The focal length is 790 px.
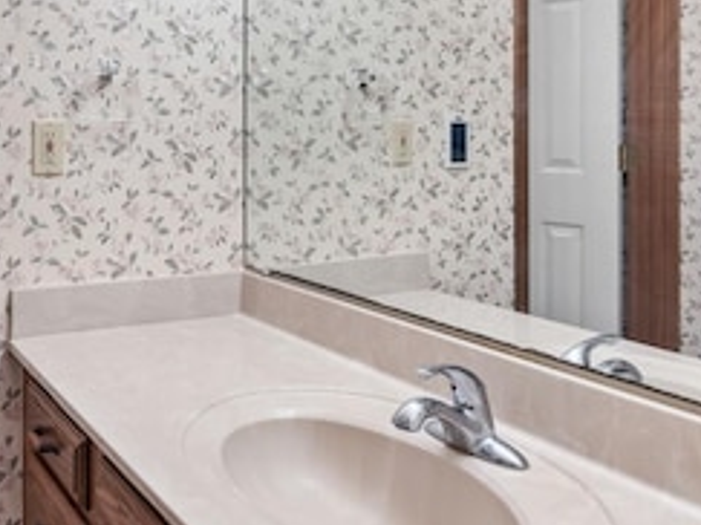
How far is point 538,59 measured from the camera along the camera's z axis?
1.25 metres

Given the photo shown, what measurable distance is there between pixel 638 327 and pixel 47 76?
1101mm

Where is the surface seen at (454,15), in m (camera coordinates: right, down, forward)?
(0.17, -0.42, 1.37)

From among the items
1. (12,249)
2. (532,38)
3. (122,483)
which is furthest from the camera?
(12,249)

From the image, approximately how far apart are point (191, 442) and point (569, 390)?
494 millimetres

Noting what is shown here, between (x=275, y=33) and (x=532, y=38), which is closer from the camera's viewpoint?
(x=532, y=38)

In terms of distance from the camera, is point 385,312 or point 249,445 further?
point 385,312

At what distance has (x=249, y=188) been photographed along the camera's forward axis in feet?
5.84

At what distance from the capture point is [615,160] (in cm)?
118

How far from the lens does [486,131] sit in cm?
136

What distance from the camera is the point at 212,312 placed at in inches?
69.2

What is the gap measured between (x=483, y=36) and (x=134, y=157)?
741mm

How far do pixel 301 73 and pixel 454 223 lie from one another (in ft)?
1.58

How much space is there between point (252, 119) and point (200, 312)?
443mm

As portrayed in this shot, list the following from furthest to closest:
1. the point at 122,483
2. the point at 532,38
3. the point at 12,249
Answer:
the point at 12,249
the point at 532,38
the point at 122,483

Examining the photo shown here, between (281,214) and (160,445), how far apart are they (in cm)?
77

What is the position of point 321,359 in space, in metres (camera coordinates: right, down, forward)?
(-0.07, 0.17, 1.52)

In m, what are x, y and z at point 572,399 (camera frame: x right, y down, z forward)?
(0.27, 0.17, 1.15)

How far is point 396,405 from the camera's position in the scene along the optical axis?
4.31 ft

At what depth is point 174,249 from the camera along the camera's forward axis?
1708 millimetres

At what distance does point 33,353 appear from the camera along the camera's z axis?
1418 mm

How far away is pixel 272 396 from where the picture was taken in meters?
1.29

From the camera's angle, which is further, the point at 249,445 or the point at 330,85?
the point at 330,85
